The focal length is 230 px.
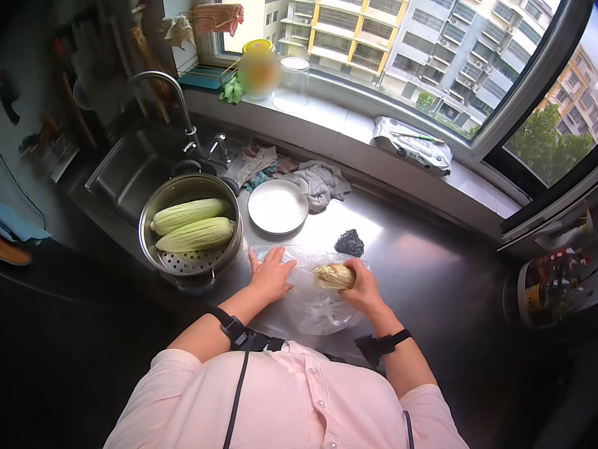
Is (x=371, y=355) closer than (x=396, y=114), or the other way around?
(x=371, y=355)

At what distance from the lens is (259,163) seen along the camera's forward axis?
70.3cm

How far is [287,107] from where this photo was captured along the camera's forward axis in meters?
0.640

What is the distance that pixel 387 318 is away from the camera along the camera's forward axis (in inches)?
15.96

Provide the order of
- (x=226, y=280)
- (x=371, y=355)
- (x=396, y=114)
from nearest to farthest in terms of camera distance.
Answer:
(x=371, y=355) < (x=226, y=280) < (x=396, y=114)

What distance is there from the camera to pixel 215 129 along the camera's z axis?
2.475 feet

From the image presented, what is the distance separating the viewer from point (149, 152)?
883 millimetres

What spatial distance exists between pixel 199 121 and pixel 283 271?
63.6cm

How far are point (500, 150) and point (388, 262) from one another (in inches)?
23.54

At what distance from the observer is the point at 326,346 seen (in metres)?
0.615

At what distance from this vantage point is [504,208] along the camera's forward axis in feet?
1.889

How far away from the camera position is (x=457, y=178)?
594 millimetres

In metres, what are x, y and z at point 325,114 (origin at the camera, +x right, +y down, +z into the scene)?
(0.079, -0.334, 0.644)

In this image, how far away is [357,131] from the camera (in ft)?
2.054

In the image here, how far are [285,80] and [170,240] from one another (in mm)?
559

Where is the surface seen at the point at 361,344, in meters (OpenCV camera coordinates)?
(0.129, 0.254, 0.428)

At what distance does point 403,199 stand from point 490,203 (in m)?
0.326

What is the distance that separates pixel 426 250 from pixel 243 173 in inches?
26.91

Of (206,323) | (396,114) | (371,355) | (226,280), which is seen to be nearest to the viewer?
(206,323)

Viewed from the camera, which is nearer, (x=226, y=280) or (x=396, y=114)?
(x=226, y=280)

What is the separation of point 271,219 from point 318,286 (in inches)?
9.87

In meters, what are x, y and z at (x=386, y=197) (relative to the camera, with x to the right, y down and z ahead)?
(0.301, -0.093, 0.756)

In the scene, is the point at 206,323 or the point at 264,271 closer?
the point at 206,323
